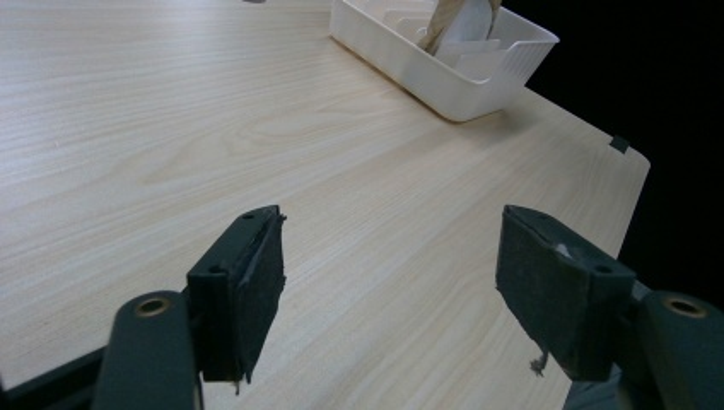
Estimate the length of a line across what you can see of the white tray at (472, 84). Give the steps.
Real size ~ 19.6 cm
Edges: (354, 51), (534, 69)
Size in pixels = sqrt((534 - 354)**2 + (69 - 51)**2) = 181 px
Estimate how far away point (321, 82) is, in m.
0.368
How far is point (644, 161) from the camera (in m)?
0.465
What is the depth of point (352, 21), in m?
0.411
